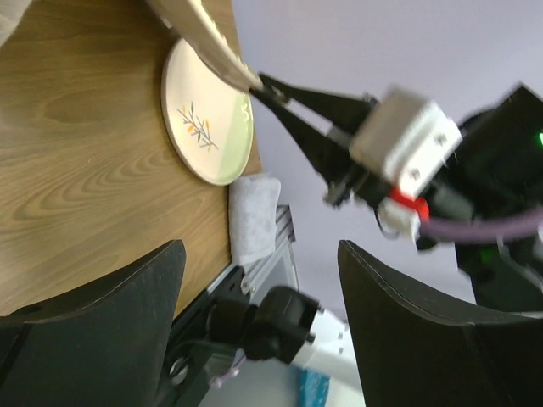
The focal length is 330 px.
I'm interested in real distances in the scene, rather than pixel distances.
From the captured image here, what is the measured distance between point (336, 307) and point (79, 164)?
66.3 centimetres

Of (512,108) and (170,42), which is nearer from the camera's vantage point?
(512,108)

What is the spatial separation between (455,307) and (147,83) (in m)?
0.388

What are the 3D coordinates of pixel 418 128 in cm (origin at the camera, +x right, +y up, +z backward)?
(6.6, 3.6, -15.1)

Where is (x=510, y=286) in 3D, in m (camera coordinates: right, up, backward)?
(0.174, -0.058, -0.242)

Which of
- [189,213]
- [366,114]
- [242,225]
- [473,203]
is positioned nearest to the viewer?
[366,114]

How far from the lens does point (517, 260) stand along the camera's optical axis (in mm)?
240

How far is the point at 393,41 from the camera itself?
1.709 feet

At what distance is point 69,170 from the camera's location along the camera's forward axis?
289 millimetres

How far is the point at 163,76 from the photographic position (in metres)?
0.389

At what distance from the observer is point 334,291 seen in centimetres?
78.3

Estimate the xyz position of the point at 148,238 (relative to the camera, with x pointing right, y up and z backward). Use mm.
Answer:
(-141, -35, -374)

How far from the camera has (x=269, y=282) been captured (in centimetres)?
65.1

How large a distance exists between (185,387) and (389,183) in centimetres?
38.9

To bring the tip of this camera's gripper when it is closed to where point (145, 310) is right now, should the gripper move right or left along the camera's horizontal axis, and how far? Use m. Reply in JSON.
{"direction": "left", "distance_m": 0.035}

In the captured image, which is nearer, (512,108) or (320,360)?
(512,108)

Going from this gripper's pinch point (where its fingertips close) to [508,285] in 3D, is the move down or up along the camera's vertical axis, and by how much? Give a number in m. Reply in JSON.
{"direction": "down", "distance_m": 0.039}

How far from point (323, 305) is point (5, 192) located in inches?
27.45

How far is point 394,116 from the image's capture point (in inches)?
6.17

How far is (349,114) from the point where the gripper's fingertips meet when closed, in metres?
0.116

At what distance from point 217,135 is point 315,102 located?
271 mm

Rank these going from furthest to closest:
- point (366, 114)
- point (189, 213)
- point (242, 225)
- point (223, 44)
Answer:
point (242, 225), point (189, 213), point (223, 44), point (366, 114)

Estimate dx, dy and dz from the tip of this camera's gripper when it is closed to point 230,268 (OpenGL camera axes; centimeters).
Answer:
(-6.3, -7.8, -38.1)

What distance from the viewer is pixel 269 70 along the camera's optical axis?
1.982ft

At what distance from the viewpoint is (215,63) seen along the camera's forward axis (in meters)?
0.272

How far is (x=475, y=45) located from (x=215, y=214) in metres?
0.463

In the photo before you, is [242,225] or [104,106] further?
[242,225]
